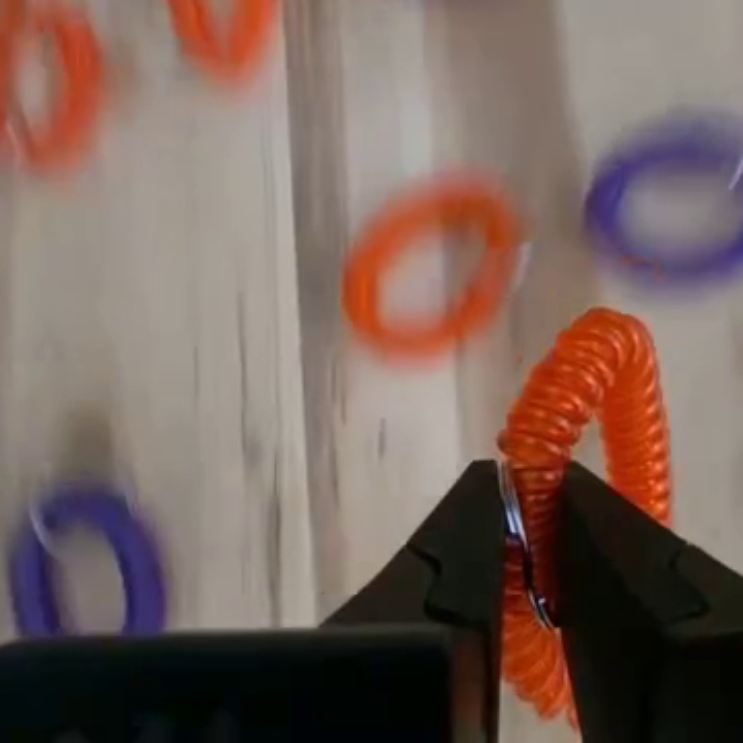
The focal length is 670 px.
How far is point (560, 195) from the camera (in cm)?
21.3
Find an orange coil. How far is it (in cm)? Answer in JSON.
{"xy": [50, 147], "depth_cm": 22.2}
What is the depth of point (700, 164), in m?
0.212
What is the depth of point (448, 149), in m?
0.217
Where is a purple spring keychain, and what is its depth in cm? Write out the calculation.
Pixel: (700, 143)
Endpoints: (647, 130), (728, 276)
Apparent size = sqrt((728 - 647)^2 + (276 - 130)^2) = 167 px
True size: about 5.5 cm
Depth = focal length * true size / apparent size = 670 * 5.5 / 167 = 22.1 cm
